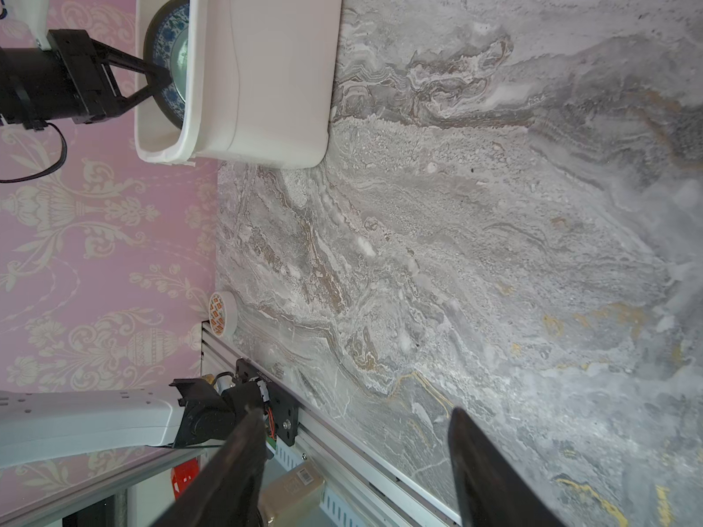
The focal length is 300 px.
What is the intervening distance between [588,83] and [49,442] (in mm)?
587

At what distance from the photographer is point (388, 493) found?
347mm

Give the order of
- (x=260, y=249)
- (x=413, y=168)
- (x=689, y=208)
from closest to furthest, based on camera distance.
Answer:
(x=689, y=208), (x=413, y=168), (x=260, y=249)

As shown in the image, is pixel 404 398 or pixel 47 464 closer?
pixel 404 398

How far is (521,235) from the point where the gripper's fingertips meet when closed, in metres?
0.212

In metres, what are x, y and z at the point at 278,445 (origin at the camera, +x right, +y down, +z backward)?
(-0.122, 0.285, -0.502)

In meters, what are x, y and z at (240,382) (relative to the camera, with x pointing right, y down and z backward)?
(-0.211, 0.212, -0.568)

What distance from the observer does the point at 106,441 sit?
14.14 inches

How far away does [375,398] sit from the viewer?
1.169ft

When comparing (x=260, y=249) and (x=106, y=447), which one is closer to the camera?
(x=106, y=447)

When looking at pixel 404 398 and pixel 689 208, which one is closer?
pixel 689 208

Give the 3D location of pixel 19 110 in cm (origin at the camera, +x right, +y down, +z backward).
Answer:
(-30.1, -12.9, -26.6)

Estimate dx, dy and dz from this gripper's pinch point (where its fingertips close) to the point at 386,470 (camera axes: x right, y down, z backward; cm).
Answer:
(4.0, 17.5, -25.2)

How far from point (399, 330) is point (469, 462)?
24.9 cm

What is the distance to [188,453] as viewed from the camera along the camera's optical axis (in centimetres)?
77.0

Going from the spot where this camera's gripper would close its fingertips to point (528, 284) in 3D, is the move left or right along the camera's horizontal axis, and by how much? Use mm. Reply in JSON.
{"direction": "right", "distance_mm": 142}

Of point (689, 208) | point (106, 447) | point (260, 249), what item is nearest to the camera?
point (689, 208)

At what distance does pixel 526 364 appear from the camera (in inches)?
9.53

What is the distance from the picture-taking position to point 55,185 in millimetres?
535

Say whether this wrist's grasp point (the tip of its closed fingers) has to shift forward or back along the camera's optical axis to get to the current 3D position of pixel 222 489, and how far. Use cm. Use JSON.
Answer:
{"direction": "back", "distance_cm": 2.6}

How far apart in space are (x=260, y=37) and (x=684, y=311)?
0.400 m

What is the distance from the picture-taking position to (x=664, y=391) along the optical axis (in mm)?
188

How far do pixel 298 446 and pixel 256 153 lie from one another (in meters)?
0.408

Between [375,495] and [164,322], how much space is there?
1.930 feet

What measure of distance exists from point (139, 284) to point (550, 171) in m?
0.755

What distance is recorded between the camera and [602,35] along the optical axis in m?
0.201

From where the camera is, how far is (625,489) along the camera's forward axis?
0.203 meters
